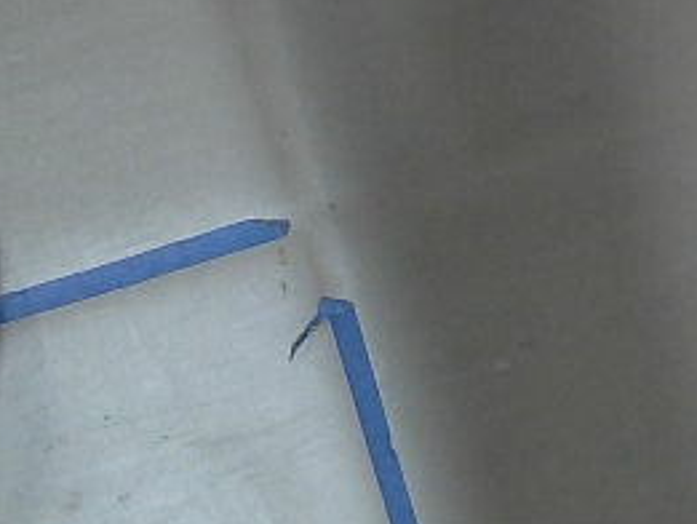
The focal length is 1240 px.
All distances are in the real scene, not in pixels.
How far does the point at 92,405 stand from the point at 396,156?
0.122 m

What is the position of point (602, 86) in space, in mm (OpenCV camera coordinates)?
(75, -52, 378)

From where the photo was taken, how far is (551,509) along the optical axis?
398mm

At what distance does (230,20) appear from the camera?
1.214 feet

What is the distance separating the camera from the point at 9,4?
0.367 meters

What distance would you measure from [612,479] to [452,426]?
56mm

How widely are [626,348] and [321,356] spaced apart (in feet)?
0.315

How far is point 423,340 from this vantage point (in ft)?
1.272

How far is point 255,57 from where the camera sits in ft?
1.221

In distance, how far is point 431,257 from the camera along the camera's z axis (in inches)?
15.10

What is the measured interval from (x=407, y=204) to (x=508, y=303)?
0.045 m

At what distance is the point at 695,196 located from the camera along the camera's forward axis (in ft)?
1.260

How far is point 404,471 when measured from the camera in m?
0.394

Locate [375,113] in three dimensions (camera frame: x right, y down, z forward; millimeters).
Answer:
(8, -44, 376)

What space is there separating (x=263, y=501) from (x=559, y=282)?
0.117 metres

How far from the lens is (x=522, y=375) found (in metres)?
0.391

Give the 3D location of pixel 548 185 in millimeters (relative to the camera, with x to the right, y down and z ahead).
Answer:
(61, -23, 382)

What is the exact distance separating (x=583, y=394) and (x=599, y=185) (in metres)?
0.066
